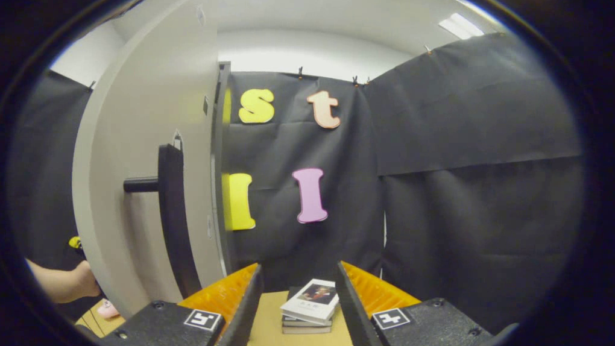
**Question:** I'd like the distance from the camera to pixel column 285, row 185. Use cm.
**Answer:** 87.1 cm

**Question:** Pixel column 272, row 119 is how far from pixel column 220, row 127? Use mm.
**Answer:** 701 mm

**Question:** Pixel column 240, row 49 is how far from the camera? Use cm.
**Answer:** 109.5 cm

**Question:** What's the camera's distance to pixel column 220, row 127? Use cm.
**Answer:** 34.6 cm

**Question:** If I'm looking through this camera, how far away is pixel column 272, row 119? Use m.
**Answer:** 1.008 m

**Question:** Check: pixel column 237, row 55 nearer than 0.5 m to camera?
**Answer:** no

